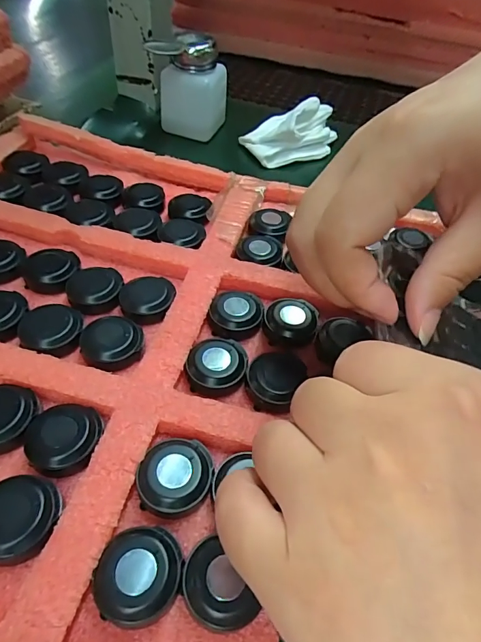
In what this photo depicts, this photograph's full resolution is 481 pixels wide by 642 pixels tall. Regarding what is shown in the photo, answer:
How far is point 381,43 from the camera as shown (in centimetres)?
51.0

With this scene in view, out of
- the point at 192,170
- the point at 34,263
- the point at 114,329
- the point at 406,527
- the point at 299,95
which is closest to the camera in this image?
the point at 406,527

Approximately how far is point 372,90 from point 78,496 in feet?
1.79

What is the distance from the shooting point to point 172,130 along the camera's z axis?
0.40 meters

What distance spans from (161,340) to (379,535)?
0.465ft

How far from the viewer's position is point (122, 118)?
0.40m

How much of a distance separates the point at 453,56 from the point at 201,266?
473mm

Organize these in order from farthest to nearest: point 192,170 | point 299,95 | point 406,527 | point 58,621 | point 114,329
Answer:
point 299,95
point 192,170
point 114,329
point 58,621
point 406,527

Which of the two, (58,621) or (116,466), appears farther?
(116,466)

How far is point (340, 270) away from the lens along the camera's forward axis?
0.15 m

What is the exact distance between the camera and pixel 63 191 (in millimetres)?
285

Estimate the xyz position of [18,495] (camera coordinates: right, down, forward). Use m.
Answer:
(-0.083, 0.065, 0.154)

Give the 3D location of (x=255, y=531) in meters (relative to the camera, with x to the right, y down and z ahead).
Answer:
(0.004, 0.055, 0.108)

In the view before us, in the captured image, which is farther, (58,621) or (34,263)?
(34,263)

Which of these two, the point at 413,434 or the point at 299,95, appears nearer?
the point at 413,434

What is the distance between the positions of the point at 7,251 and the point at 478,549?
0.834ft

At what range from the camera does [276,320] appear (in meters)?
0.22

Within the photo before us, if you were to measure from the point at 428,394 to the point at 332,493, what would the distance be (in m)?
0.03

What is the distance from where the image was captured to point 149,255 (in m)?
0.25

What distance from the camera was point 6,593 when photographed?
14.4 centimetres

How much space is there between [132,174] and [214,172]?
0.07 metres

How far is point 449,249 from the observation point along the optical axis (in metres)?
0.16

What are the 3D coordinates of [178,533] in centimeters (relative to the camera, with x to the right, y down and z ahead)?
(-2.4, 8.3, 16.1)
